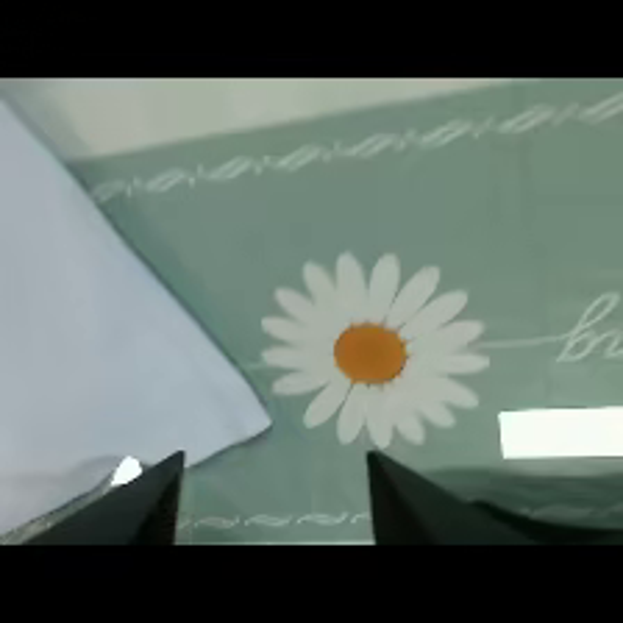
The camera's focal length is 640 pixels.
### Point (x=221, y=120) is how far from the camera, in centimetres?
31.8 cm.

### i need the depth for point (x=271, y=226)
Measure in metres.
0.334 m.

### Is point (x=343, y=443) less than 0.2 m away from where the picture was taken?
No.

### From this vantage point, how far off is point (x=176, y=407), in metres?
0.390 m.

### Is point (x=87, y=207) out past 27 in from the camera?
No.

